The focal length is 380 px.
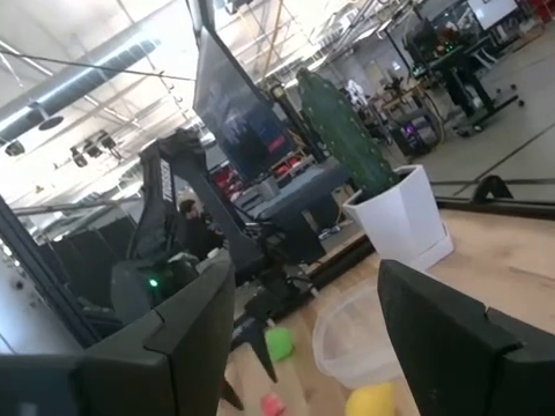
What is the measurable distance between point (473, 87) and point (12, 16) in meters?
5.08

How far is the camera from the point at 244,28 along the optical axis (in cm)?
476.4

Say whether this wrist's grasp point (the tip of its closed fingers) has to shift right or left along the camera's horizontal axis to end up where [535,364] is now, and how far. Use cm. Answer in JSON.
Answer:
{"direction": "right", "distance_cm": 2.7}

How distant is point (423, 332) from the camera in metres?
0.08

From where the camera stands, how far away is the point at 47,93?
12.076 ft

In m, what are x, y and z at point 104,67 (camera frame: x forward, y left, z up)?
(3.771, 1.761, 1.430)

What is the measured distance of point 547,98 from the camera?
417.0cm

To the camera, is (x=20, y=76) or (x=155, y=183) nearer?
(x=155, y=183)

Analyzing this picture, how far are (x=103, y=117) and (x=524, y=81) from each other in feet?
18.85

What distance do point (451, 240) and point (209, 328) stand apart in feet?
1.93

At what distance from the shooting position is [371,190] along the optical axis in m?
0.61

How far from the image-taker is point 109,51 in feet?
12.37

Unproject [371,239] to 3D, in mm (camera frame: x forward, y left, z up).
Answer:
(618, -155, -52)

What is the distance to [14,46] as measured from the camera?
11.031 ft

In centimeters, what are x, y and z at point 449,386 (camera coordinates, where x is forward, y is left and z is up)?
(7.2, -3.3, -3.5)

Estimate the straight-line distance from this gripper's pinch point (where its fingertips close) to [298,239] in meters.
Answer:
1.09

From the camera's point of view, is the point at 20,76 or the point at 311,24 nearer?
the point at 20,76

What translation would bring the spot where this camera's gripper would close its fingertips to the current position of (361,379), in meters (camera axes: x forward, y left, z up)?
(0.294, -0.081, -0.167)

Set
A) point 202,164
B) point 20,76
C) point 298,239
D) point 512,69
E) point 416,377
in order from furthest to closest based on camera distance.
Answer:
point 512,69, point 20,76, point 298,239, point 202,164, point 416,377

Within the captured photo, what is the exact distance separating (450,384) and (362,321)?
0.51 meters

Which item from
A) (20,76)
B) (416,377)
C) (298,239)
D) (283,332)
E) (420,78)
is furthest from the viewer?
(420,78)

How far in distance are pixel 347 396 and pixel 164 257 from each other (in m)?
0.29

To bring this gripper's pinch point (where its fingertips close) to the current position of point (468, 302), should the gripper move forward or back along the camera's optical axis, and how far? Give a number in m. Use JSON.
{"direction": "back", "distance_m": 0.032}

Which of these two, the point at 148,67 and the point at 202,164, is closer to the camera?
the point at 202,164

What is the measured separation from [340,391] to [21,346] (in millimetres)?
4352

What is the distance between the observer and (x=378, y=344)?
18.77 inches

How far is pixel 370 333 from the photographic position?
514 mm
